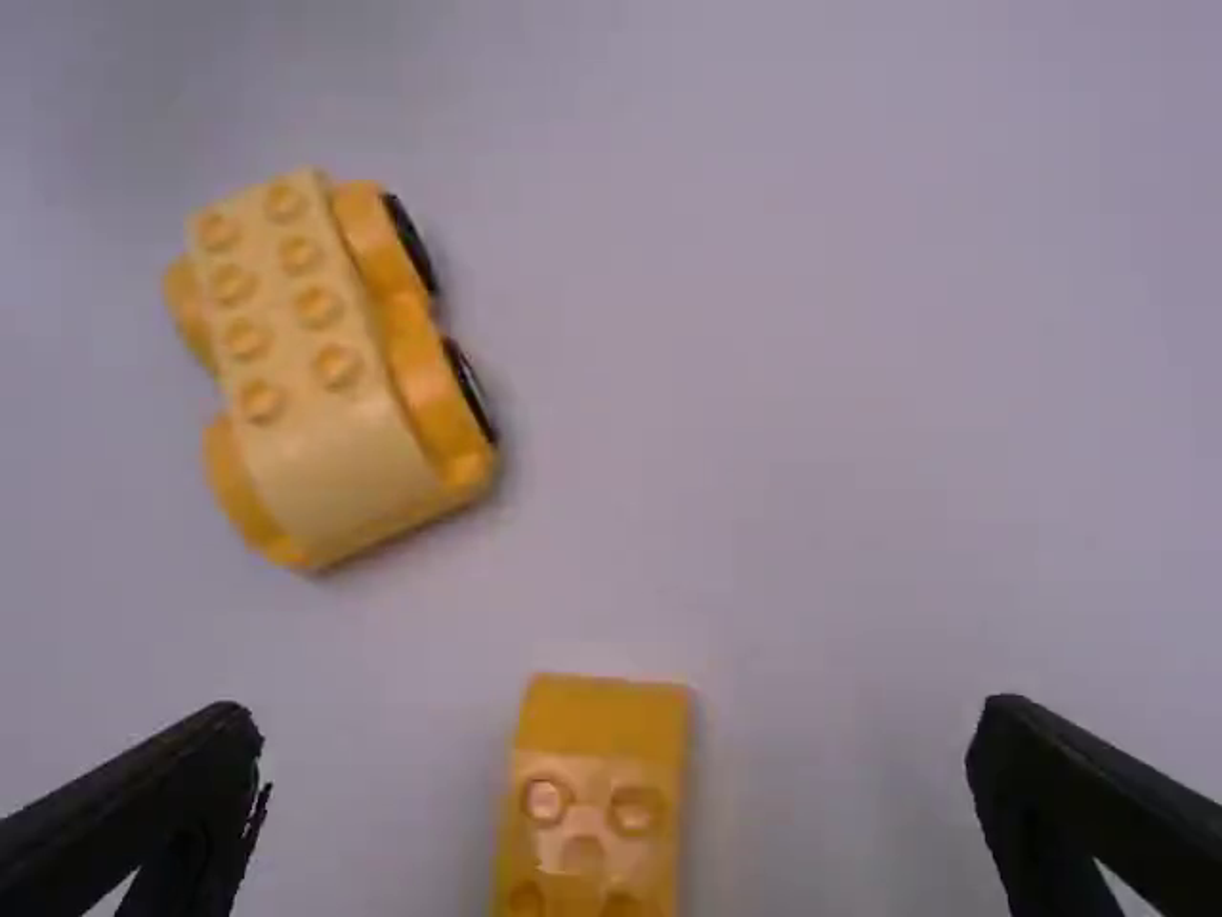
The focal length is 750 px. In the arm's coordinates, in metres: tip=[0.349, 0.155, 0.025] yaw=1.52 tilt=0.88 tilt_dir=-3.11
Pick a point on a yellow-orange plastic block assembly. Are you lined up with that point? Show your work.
Yellow-orange plastic block assembly: at (354, 434)
Where the gripper would land, going straight down: (644, 760)
Gap right in the picture ≈ -0.055 m
Gap up in the picture ≈ 0.059 m
Picture right, in the arm's axes = (cos(yaw), sin(yaw)) = (cos(1.52), sin(1.52)) = (0.051, 0.999)
Picture up, in the arm's axes = (-sin(yaw), cos(yaw)) = (-0.999, 0.051)
Move = gap right × picture right + gap up × picture up = -0.055 × (0.051, 0.999) + 0.059 × (-0.999, 0.051) = (-0.062, -0.052) m
Target = tip + move = (0.349, 0.155) + (-0.062, -0.052) = (0.287, 0.103) m
Length of the move = √((-0.062)² + (-0.052)²) = 0.081 m
Lined up (within 0.02 m)? 0.081 ≥ 0.02, so no
